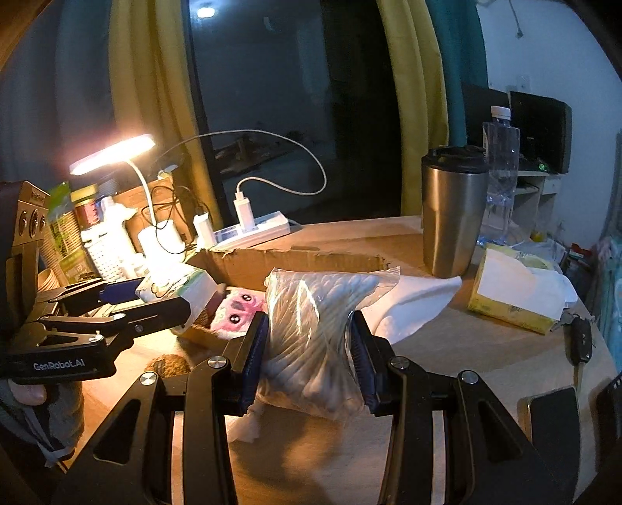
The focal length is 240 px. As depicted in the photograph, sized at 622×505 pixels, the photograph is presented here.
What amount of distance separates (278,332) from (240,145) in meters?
0.757

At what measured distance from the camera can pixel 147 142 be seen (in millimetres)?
272

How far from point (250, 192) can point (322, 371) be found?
0.801m

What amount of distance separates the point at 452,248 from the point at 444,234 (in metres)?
0.023

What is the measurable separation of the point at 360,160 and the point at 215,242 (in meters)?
0.679

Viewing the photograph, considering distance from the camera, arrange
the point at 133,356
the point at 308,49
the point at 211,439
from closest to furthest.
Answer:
the point at 211,439
the point at 133,356
the point at 308,49

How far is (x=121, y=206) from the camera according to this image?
1.301 feet

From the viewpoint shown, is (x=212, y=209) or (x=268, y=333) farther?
(x=212, y=209)

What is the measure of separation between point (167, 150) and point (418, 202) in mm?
836

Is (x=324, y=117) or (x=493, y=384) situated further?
(x=324, y=117)

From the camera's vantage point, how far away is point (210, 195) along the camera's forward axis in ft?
1.873

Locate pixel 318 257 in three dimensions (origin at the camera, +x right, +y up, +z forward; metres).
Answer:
(0.014, -0.004, 0.273)

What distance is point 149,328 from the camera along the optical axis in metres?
0.111

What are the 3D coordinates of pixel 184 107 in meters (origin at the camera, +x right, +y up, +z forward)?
(-0.288, 0.345, 0.432)

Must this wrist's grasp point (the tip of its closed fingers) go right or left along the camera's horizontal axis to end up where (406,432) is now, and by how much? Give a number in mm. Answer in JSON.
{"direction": "right", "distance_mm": 24}

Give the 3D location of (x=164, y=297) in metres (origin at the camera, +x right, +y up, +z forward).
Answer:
(-0.097, -0.030, 0.141)

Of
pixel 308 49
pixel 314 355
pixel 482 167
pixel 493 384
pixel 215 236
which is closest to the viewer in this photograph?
pixel 314 355

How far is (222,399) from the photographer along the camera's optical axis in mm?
63

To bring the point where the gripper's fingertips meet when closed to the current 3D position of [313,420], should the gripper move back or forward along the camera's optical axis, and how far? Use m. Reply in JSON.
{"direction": "forward", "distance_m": 0.046}

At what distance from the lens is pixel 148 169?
1.543 feet

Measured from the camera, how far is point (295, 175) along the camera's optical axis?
83.7cm

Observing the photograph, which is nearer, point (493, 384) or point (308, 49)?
point (493, 384)

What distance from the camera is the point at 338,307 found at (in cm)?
10.1

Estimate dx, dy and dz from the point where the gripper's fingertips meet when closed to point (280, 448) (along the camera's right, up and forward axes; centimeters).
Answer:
(-2.4, -13.0, 2.5)

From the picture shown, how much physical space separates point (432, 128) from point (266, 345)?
35.27 inches

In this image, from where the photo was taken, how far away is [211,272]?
348mm

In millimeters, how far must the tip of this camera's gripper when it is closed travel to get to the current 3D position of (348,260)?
143
